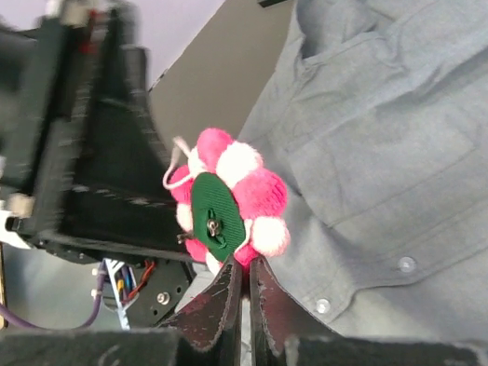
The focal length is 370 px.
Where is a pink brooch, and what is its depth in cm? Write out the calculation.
Location: (231, 198)
Edge pixels: (208, 129), (248, 265)
Span in the image = sqrt((248 - 208)**2 + (265 - 129)**2) = 142 px
Physical span ~ 5.6 cm
Distance = focal length * physical span / span in the image = 370 * 5.6 / 142 = 14.6 cm
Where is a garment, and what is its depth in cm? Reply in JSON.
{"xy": [402, 116], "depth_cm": 30.0}
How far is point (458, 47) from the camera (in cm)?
28.0
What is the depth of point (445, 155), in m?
0.276
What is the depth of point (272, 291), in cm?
10.3
